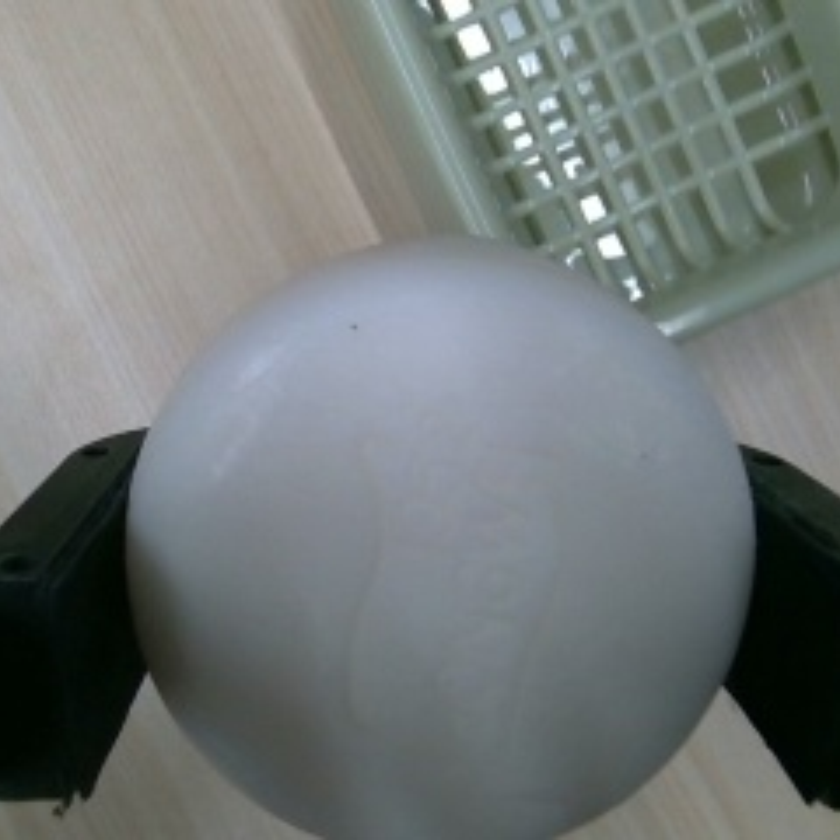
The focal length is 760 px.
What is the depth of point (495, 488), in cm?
6.6
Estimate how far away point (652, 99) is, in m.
0.16
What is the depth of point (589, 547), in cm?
6.8
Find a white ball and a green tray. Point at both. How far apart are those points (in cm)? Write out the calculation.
White ball: at (442, 533), depth: about 6.7 cm
Green tray: at (680, 141), depth: about 15.8 cm
Difference across the image: about 9.2 cm
Depth difference = 15.8 - 6.7 = 9.1 cm
Total distance = sqrt(difference across the image^2 + depth difference^2) = sqrt(9.2^2 + 9.1^2) = 12.9 cm
